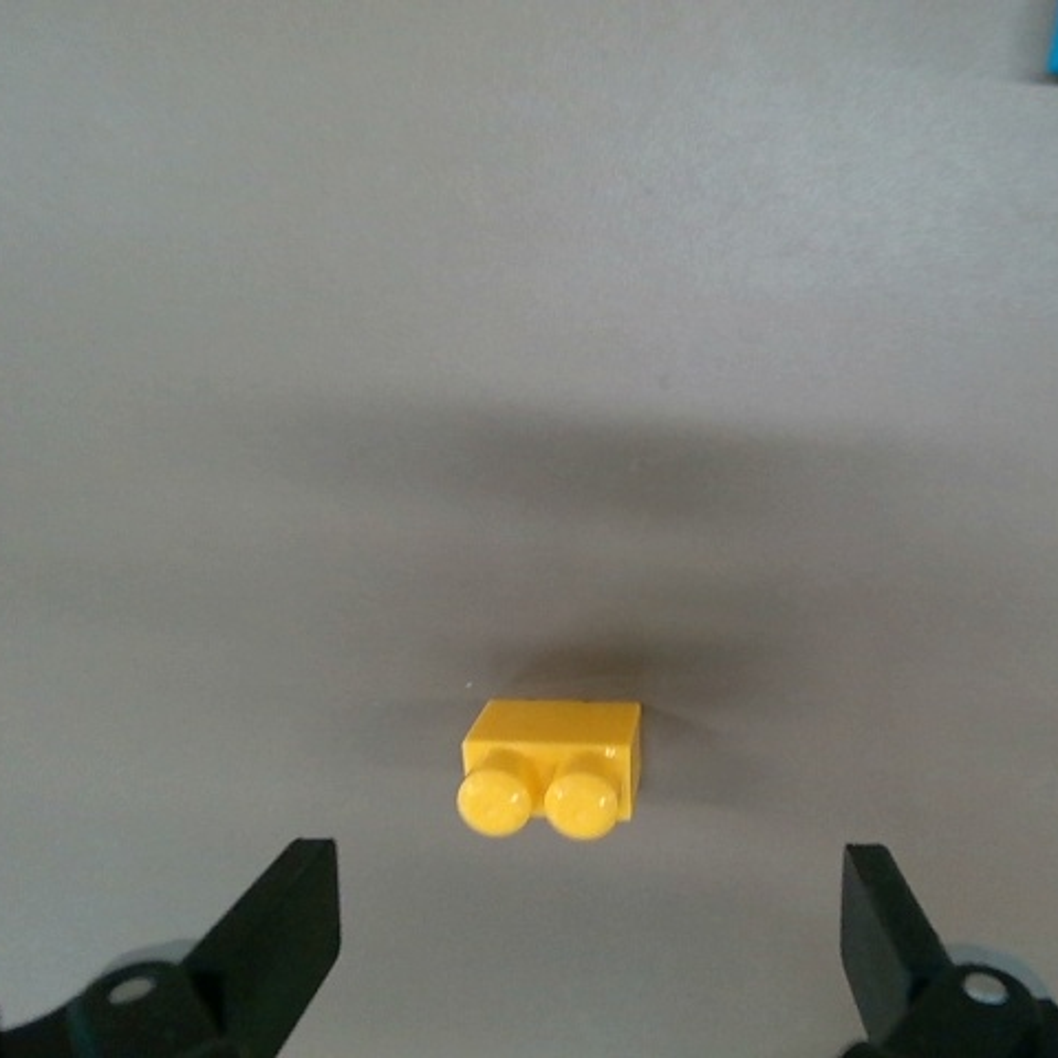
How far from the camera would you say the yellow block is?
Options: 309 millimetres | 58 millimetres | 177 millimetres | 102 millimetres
309 millimetres
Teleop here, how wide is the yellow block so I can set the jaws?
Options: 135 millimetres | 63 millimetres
63 millimetres
